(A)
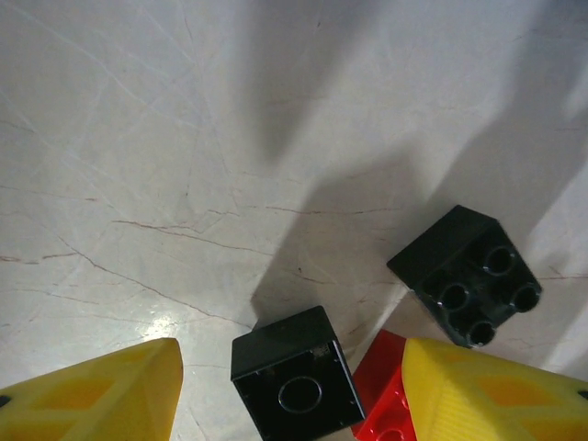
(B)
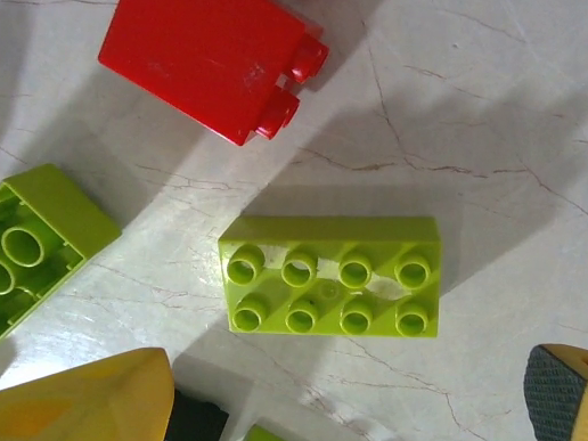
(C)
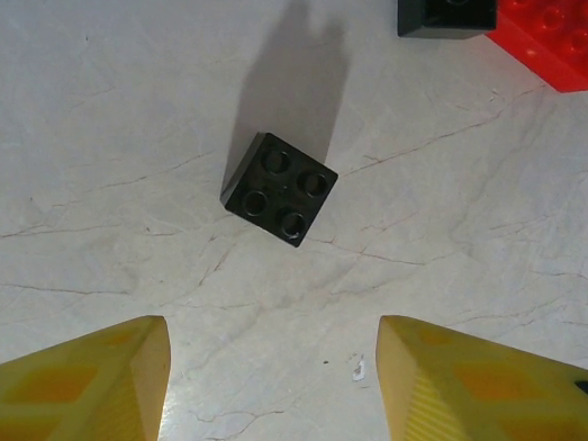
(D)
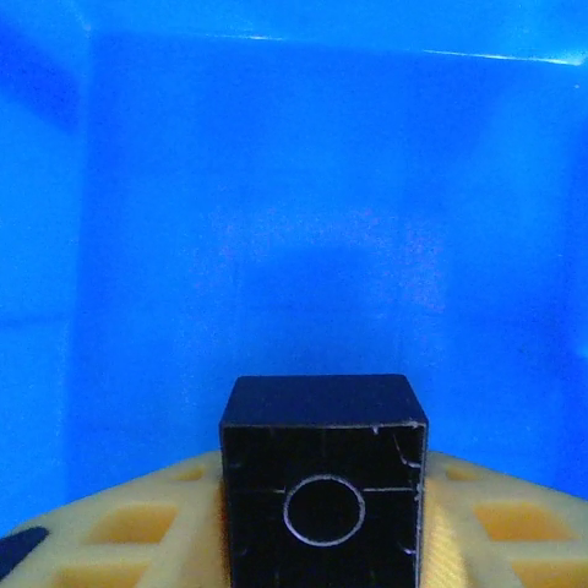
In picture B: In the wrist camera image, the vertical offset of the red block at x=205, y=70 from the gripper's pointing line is 2.2 inches up.
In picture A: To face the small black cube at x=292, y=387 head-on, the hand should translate 0.0 inches to the right and 0.7 inches down.
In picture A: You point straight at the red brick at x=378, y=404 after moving 1.1 inches to the right and 1.2 inches down.
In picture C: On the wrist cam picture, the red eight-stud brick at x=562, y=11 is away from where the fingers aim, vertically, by 2.1 inches up.
